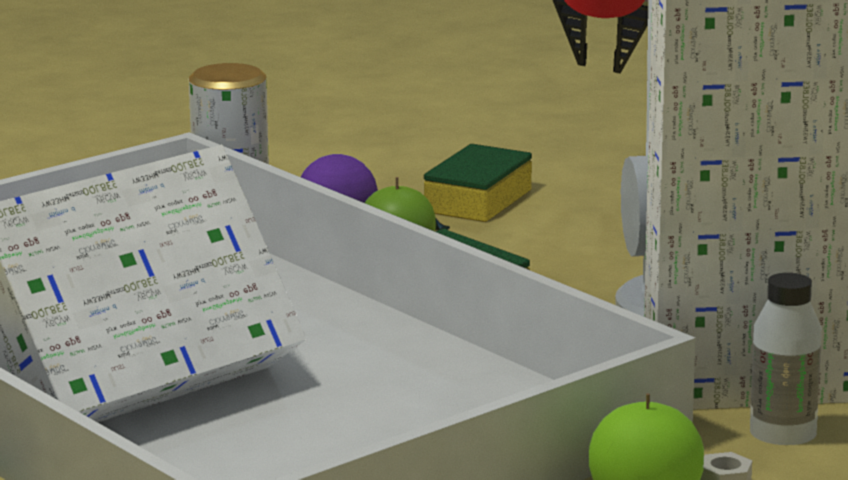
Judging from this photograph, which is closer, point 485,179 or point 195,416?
point 195,416

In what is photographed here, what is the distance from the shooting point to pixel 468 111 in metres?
2.55

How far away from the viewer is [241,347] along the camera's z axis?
1877 millimetres

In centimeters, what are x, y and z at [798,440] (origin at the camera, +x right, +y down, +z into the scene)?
(25.9, 13.9, 183.1)

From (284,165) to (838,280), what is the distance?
68.7cm

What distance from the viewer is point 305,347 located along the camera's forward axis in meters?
1.99

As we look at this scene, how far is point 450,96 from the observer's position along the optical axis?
2592 mm

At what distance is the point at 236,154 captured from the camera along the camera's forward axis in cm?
219.4

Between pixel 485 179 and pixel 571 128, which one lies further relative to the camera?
pixel 571 128

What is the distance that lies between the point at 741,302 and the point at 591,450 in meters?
0.20

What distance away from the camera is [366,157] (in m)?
2.42

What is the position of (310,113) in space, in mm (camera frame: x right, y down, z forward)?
(-109, -122, 2543)

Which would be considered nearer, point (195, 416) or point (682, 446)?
point (682, 446)

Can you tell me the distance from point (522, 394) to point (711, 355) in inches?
7.91

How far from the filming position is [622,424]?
5.610 feet

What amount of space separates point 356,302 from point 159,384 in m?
0.28

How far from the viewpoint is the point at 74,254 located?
1.84 m

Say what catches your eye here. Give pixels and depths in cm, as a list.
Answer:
- box (139, 286): 185.3 cm
- sponge (478, 182): 224.4 cm
